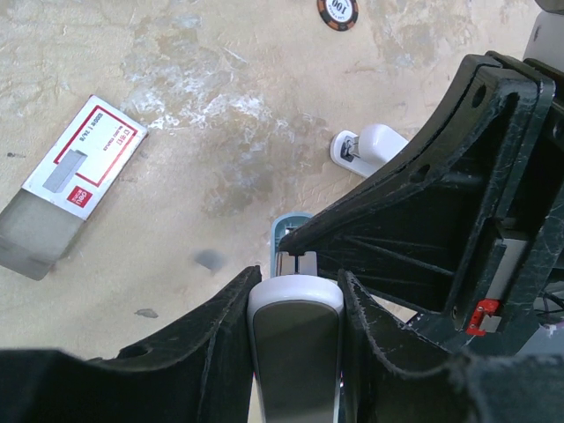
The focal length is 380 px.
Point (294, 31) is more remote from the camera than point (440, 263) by sixteen centimetres.
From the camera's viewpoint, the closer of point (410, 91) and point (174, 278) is point (174, 278).
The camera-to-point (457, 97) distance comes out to fourteen centimetres.
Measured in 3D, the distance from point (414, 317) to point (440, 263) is twenty-three centimetres.
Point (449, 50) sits thirty-eight centimetres from the camera.
